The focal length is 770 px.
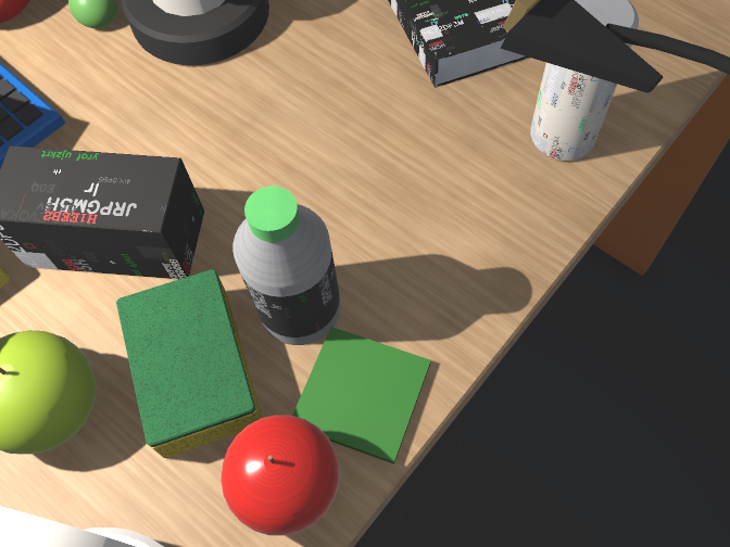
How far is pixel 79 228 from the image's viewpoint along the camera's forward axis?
51.9 centimetres

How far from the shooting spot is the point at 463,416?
141.9cm

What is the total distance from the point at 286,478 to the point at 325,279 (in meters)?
0.124

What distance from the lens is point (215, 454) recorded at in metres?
0.516

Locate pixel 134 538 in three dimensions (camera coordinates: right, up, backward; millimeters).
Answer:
(-137, -157, -460)

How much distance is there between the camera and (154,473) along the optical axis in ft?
1.679

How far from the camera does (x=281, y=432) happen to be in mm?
456

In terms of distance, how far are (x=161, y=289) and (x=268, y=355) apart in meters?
0.087

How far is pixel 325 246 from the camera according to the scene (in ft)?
1.543

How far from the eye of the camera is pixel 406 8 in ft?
2.122

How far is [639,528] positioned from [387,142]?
3.259 ft

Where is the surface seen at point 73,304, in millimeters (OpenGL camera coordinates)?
(-214, -23, -571)

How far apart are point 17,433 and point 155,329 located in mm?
103

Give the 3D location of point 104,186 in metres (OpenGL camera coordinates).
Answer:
(-0.177, 0.060, -0.529)

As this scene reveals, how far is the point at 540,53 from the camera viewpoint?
28.7 centimetres

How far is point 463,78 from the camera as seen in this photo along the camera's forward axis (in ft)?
2.133

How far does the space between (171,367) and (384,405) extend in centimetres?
14.3

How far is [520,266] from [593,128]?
11.8 cm
